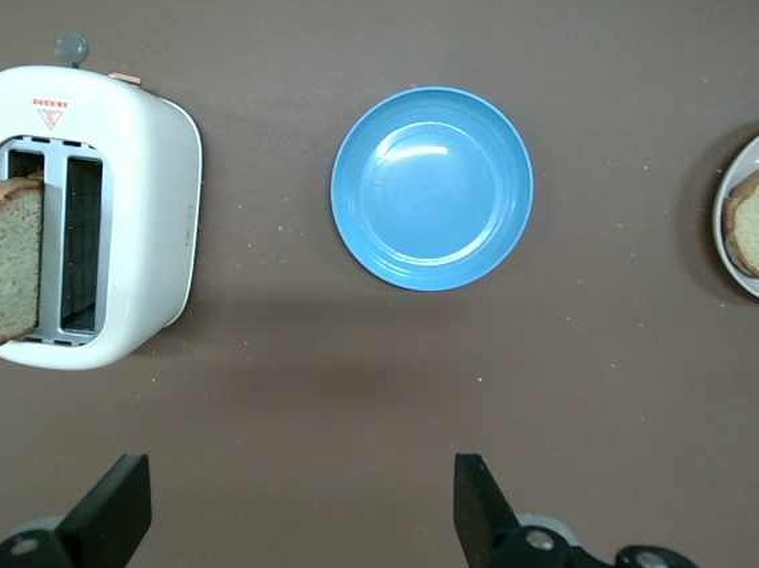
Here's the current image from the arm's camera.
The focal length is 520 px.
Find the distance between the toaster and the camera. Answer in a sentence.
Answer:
It's 36cm away.
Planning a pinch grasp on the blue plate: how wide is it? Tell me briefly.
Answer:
Around 20cm across.
